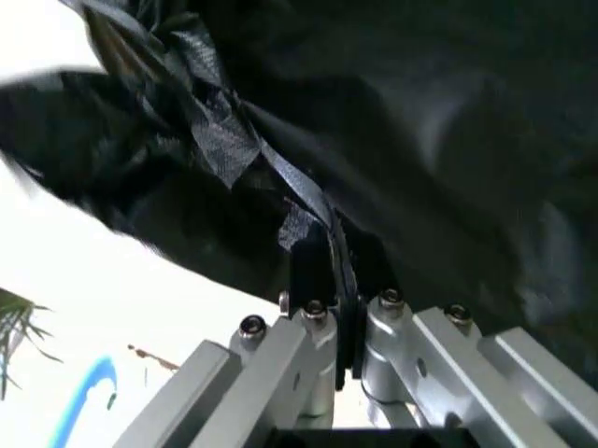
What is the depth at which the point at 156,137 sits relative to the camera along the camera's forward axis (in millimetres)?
186

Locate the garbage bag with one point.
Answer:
(291, 201)

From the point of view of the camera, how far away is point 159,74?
0.172 m

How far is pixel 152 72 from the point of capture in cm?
17.4

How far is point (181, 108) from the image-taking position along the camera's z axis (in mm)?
176

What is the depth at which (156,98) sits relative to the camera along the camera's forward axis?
0.179 m
